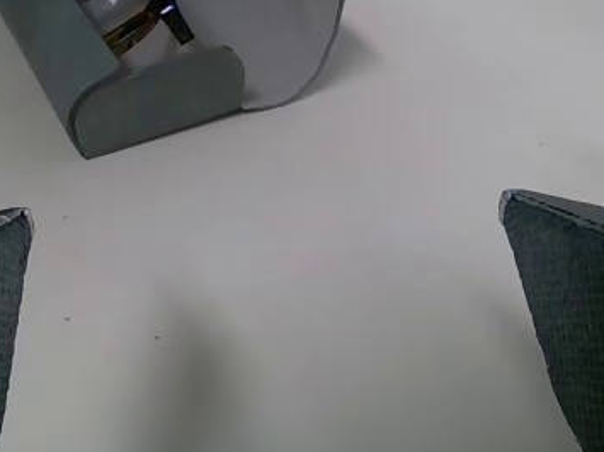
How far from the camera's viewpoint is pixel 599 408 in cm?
8.4

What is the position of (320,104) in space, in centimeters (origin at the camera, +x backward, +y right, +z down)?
(-23.2, 0.6, -4.2)

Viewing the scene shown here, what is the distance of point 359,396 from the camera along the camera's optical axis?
0.522ft

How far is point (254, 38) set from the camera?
23.7cm

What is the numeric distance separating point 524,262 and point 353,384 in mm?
69

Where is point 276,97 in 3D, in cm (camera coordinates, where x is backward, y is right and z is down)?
(-22.8, -0.9, -4.4)

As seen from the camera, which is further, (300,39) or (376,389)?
(300,39)

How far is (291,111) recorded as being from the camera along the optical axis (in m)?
0.228

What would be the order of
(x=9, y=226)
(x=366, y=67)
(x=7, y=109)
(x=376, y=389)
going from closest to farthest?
(x=9, y=226) < (x=376, y=389) < (x=7, y=109) < (x=366, y=67)

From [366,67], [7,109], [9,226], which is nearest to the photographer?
[9,226]

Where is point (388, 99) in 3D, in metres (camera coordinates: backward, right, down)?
(-0.241, 0.030, -0.045)

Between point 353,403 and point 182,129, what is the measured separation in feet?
0.327

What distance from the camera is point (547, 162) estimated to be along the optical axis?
233 millimetres

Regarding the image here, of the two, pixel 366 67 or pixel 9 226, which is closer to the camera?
pixel 9 226

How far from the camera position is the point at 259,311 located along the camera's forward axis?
170mm

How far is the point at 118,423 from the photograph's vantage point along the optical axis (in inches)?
5.64

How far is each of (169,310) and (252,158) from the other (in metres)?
0.063

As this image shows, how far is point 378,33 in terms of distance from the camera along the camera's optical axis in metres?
0.269

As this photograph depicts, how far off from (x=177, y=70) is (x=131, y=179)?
3.5 cm

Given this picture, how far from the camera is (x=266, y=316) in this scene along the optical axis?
6.66 inches

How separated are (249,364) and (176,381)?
0.058 ft

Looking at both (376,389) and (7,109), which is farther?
(7,109)
